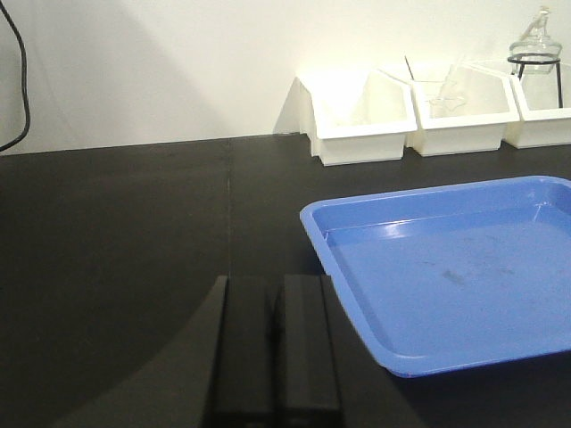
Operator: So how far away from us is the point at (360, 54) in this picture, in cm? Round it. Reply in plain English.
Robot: The point at (360, 54) appears at a camera distance of 85 cm.
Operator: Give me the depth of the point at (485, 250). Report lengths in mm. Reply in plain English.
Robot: The range from the camera to the point at (485, 250) is 459 mm.
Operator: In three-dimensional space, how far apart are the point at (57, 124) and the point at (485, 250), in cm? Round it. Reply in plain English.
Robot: The distance of the point at (57, 124) from the point at (485, 250) is about 75 cm.
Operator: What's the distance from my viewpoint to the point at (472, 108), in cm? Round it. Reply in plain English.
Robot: The distance between the lens and the point at (472, 108) is 77 cm.
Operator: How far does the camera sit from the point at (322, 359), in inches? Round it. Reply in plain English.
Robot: In this image, the depth of the point at (322, 359) is roughly 3 in.
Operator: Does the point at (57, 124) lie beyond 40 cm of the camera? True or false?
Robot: true
